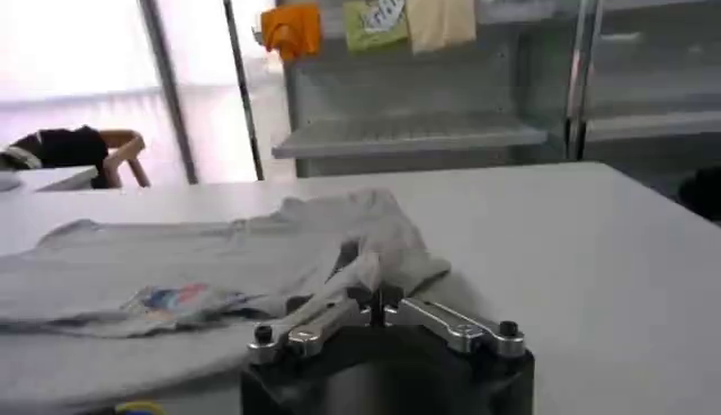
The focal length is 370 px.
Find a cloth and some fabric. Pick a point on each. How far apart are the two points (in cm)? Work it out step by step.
Cloth: at (442, 19), depth ≈ 108.1 cm
Fabric: at (291, 21), depth ≈ 111.3 cm
Difference in the image plane ≈ 44.6 cm
Depth difference = 111.3 - 108.1 = 3.2 cm
Distance = √(difference in the image plane² + depth difference²) = √(44.6² + 3.2²) = 44.7 cm
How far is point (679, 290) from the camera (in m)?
0.335
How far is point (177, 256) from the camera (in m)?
0.459
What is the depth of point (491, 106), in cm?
151.1
